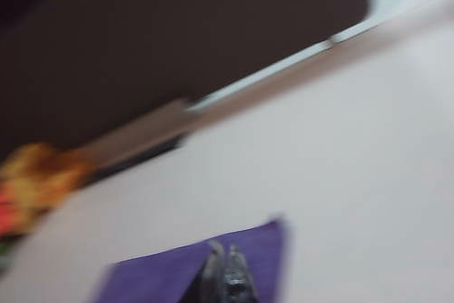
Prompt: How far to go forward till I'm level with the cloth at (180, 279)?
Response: Still 0.207 m.

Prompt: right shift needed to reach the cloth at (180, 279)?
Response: no

